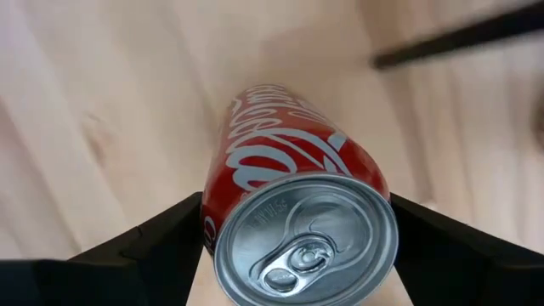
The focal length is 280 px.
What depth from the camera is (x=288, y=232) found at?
0.243ft

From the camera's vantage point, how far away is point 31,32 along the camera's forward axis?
17.9 cm

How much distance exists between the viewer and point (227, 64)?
18.5 cm

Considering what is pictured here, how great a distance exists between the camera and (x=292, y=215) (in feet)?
0.239

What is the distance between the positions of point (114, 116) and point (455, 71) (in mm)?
238

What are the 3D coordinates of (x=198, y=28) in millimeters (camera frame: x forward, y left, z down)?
(180, 47, -82)

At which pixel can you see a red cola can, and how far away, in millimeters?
(297, 195), 71 millimeters

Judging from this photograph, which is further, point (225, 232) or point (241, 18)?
point (241, 18)

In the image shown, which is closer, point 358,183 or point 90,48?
point 358,183

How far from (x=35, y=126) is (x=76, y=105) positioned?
3.5cm

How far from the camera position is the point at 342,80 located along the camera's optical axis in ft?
0.620

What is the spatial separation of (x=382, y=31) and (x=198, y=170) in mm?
158

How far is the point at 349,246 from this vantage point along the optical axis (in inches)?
3.06

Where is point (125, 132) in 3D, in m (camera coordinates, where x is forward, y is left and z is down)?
(0.195, 0.103, -0.016)

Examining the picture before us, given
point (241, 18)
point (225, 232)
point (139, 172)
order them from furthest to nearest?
point (139, 172)
point (241, 18)
point (225, 232)

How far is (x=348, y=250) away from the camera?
0.256ft

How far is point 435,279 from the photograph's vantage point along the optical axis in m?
0.074

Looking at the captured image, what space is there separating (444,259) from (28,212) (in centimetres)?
26.8
